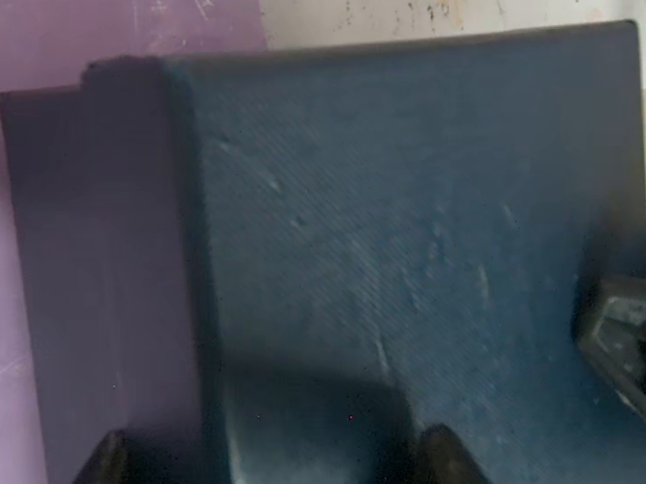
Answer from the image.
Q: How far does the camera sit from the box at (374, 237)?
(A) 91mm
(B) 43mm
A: A
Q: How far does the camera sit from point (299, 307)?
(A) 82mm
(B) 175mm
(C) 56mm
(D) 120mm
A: A
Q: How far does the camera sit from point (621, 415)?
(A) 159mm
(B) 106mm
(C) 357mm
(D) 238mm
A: A
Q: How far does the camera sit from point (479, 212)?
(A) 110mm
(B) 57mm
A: A
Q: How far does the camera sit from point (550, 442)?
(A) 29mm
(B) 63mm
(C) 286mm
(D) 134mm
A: D
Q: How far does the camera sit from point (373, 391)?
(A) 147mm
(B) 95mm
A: B
